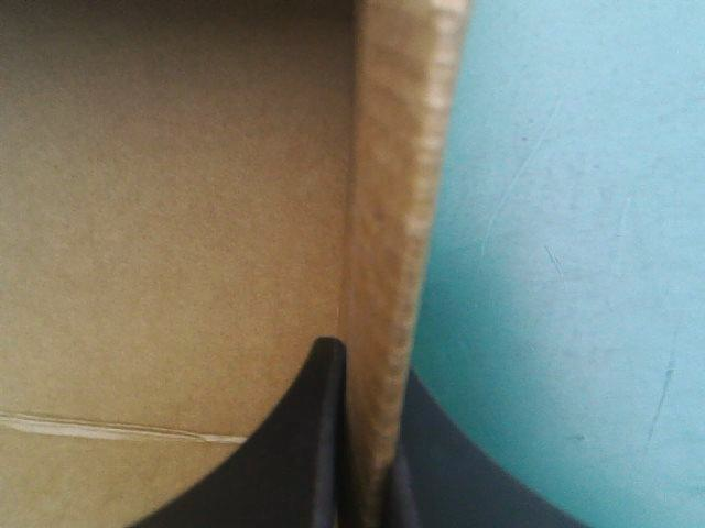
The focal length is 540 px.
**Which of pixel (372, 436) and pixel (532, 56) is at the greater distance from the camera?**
pixel (532, 56)

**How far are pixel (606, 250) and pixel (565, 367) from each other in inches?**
1.8 in

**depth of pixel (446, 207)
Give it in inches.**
8.5 in

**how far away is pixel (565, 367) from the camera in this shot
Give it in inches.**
7.3 in

